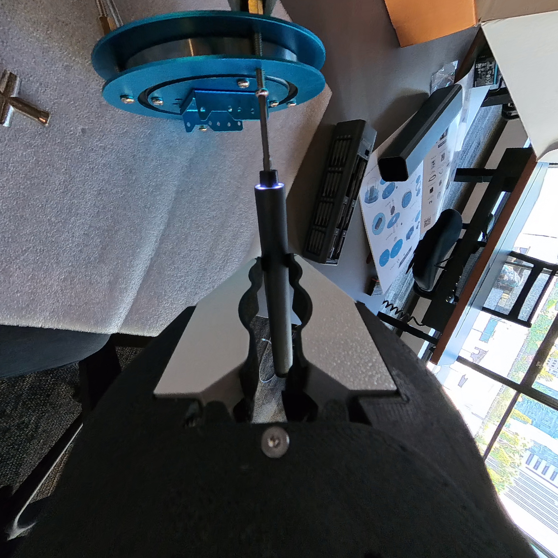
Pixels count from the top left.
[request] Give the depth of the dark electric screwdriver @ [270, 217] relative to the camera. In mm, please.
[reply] 126 mm.
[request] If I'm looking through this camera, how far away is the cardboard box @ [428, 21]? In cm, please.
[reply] 27.2 cm.
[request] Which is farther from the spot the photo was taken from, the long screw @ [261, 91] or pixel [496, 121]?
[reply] Pixel [496, 121].
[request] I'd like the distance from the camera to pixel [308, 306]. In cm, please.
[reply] 9.5 cm.
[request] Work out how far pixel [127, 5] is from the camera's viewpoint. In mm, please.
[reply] 143 mm.
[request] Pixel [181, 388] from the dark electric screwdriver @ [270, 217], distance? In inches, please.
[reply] 3.6 in.
